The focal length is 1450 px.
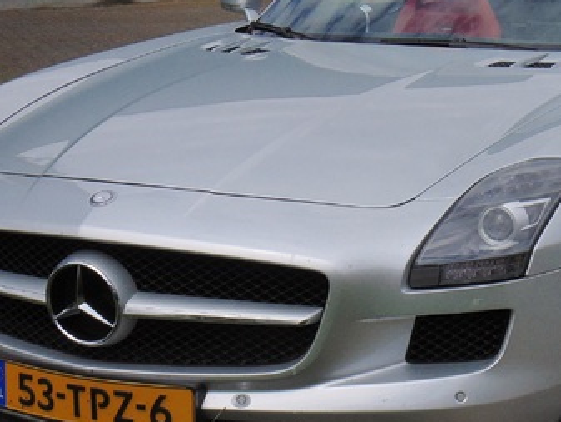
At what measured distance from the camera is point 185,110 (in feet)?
13.6

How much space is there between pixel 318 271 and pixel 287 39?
1.95 meters

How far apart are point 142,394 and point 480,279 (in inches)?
33.1

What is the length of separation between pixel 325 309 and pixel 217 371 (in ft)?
1.01

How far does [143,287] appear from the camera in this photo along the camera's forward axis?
3.50 metres

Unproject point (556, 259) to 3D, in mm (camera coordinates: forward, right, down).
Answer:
(3446, 663, 116)

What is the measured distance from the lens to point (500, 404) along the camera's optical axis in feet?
11.3

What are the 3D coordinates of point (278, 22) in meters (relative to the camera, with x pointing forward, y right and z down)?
(5.32, -0.01, -0.69)

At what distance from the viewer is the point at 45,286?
11.7 ft

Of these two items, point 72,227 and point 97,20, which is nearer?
point 72,227

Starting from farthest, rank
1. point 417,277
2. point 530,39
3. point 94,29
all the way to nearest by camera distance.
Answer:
point 94,29 > point 530,39 > point 417,277

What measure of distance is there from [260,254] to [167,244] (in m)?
0.23

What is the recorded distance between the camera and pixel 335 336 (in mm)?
3344

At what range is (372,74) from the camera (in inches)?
174

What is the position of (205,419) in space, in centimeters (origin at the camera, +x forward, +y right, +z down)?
(344, -18, 49)

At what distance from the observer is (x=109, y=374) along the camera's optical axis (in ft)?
11.4

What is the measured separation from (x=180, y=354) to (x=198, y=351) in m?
0.05

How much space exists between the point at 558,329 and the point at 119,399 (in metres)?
1.07

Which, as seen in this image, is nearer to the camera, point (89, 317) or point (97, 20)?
point (89, 317)

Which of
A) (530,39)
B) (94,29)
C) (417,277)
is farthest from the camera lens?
(94,29)

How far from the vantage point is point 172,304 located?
11.3ft

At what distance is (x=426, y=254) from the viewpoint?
3368 millimetres

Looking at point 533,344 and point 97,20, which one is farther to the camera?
point 97,20
